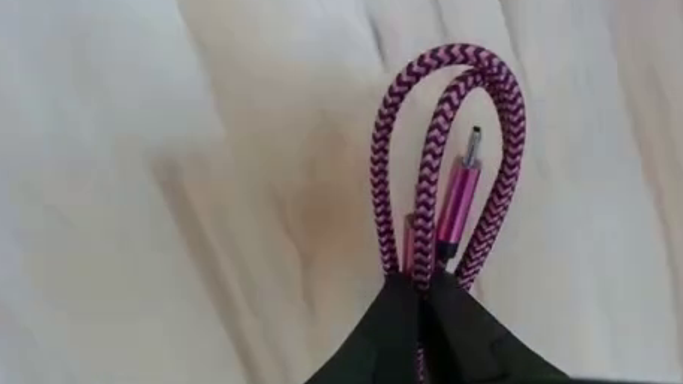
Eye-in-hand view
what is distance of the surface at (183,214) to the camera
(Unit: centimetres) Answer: 13.7 cm
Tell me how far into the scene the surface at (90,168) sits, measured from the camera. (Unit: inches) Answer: 5.3 in
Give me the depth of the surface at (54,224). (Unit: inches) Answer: 5.3 in
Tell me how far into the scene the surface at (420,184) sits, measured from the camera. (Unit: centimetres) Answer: 10.0 cm
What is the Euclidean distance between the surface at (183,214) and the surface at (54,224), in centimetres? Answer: 3.5 cm
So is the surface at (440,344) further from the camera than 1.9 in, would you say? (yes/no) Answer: Yes
